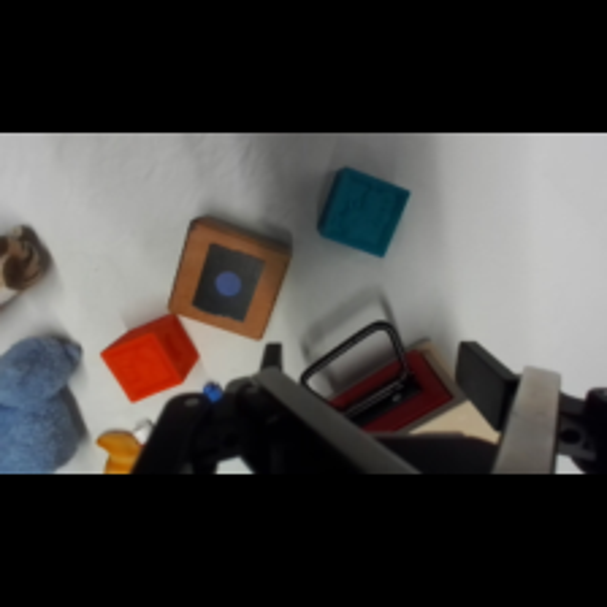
teleop here, will the blue cube near (364,212) fit between the pads at 24 millimeters open?
a: Yes
b: No
b
will need to grip the wooden block near (231,280), how wide is it
a: 143 millimeters
b: 242 millimeters
c: 85 millimeters
c
Estimate, in the real 3D scene, the distance from the wooden block near (231,280) to the blue cube near (364,212).
a: 216 millimeters
b: 123 millimeters
b
